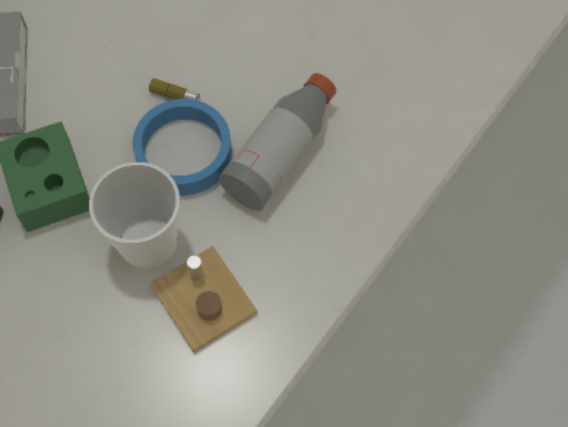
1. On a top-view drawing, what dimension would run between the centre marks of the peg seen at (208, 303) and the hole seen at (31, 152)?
Around 0.220 m.
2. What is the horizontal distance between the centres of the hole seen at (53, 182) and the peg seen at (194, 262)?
Around 0.153 m.
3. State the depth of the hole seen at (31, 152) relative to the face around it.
Around 0.016 m.
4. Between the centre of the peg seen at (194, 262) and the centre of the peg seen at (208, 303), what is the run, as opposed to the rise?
Around 0.035 m.
